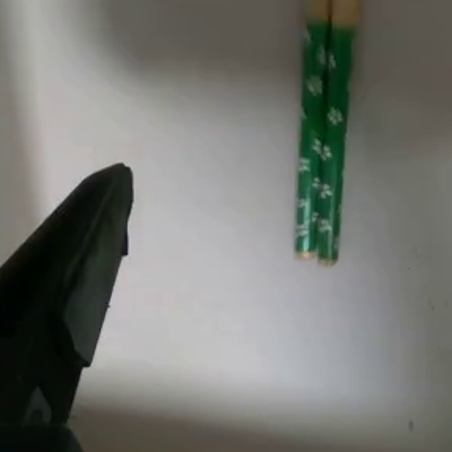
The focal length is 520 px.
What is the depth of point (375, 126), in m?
0.158
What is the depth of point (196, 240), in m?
0.186
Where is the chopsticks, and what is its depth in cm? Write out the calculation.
Pixel: (326, 120)
Edge pixels: (302, 87), (351, 90)
Apparent size = √((351 − 302)² + (90 − 87)²) = 49 px
Physical size ≈ 1.4 cm
Depth = focal length × physical size ÷ apparent size = 520 × 1.4 ÷ 49 = 14.9 cm
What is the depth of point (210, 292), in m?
0.196
